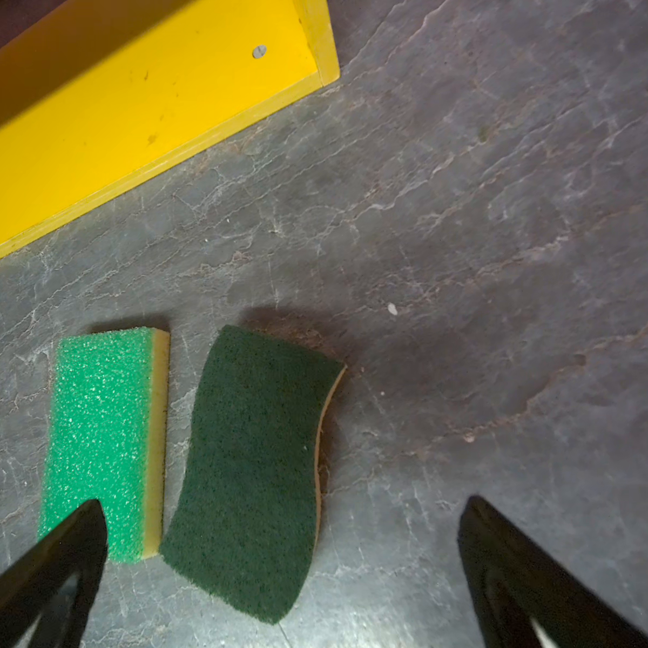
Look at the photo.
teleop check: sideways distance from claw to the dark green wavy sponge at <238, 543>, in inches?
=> 0.6 inches left
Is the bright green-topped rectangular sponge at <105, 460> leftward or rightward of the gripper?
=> left
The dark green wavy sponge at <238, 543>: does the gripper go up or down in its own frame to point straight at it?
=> down
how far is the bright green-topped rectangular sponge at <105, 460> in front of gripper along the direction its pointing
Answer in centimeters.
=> 8.4 centimeters
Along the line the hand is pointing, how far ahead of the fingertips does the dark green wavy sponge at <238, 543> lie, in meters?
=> 0.040 meters
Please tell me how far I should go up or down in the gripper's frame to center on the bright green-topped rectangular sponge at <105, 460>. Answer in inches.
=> 2.7 inches down
